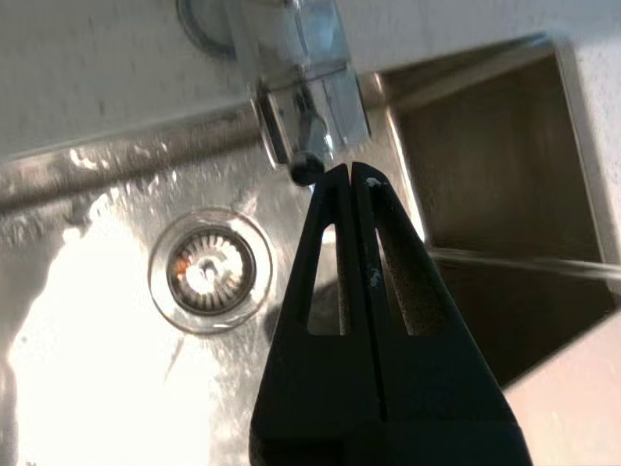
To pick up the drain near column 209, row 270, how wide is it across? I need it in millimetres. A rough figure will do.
roughly 115 mm

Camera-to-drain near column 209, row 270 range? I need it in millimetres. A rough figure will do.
About 484 mm from the camera.

